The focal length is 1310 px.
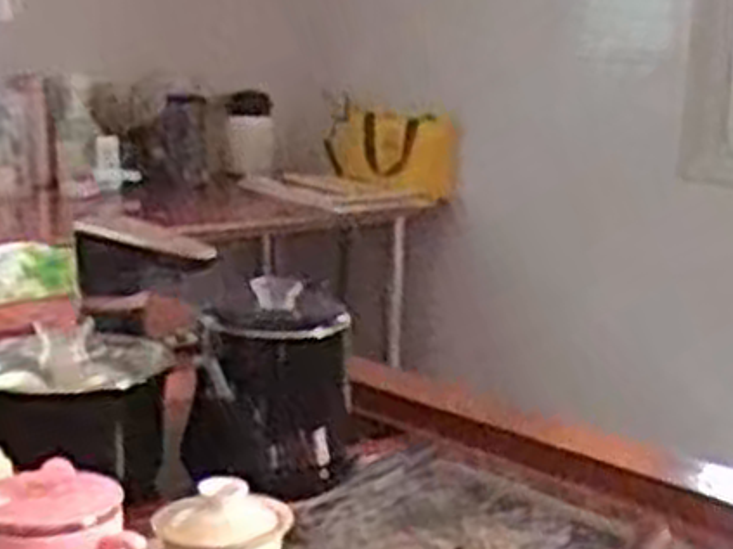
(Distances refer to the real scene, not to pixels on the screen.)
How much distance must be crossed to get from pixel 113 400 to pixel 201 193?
1777 millimetres

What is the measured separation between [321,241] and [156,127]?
1.307ft

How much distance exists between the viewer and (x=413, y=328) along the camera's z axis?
9.532 ft

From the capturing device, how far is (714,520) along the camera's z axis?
3.248 ft

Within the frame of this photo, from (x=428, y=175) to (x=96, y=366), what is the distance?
5.637 ft

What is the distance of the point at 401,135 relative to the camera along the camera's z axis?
8.898 feet

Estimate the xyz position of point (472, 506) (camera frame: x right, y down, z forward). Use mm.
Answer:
(85, 188, 1052)

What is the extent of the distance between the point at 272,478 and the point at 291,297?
0.143 meters

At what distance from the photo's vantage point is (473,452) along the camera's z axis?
1133 millimetres

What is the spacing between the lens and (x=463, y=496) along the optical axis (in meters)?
1.089

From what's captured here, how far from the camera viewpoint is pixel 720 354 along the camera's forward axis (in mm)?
2527

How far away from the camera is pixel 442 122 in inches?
102.38

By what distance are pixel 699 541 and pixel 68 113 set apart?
181.3 centimetres

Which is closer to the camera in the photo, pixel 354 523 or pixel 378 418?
pixel 354 523

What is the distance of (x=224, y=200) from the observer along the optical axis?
2.740 m

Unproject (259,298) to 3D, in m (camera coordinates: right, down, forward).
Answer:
(-0.082, 0.020, 1.052)

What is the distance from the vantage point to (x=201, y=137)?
2.682 m

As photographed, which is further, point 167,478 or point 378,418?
point 378,418

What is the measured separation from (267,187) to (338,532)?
5.803 ft

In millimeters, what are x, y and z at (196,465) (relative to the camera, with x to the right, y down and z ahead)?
(-127, 144, 1012)
